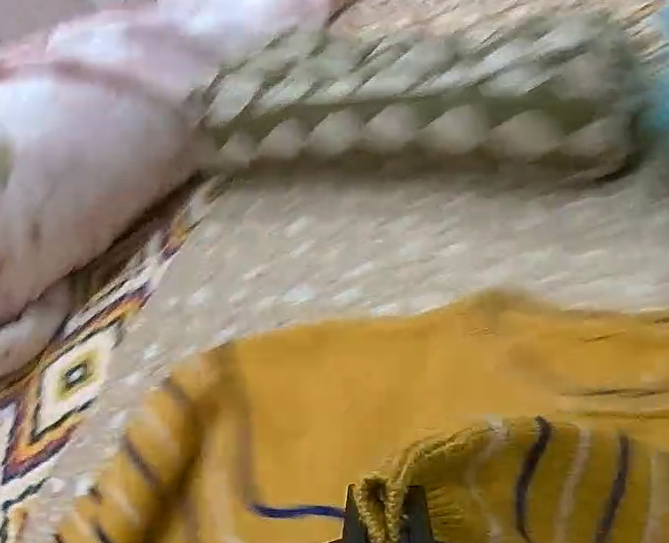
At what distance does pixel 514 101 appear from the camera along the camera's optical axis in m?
0.35

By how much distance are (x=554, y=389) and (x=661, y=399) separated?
5.3 centimetres

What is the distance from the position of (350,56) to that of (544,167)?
0.670 feet

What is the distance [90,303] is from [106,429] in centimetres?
17.9

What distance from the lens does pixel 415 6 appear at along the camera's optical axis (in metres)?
0.93

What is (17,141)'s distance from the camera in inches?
16.55

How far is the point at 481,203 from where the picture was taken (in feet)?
1.29

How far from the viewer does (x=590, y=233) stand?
1.094 ft

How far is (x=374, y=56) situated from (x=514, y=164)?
0.16 metres

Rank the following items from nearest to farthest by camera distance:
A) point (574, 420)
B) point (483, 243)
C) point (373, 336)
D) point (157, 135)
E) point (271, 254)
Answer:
point (574, 420)
point (373, 336)
point (483, 243)
point (271, 254)
point (157, 135)

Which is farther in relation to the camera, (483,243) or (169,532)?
(483,243)

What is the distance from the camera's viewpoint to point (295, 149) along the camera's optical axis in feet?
1.55

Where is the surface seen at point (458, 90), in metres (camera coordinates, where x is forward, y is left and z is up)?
(0.373, -0.086, 0.133)

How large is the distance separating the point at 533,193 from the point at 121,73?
1.348 feet

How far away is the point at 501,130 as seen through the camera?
368mm

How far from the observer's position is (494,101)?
35.9cm

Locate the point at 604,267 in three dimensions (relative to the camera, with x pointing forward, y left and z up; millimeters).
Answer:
(307, -165, 7)

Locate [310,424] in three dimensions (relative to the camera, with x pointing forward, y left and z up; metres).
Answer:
(0.269, 0.012, -0.077)

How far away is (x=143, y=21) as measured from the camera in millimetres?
558

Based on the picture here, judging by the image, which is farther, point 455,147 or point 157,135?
point 157,135

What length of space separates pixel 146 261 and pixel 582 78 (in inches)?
15.74

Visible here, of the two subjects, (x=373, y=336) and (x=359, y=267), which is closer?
(x=373, y=336)

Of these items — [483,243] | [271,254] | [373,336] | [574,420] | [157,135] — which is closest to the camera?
[574,420]
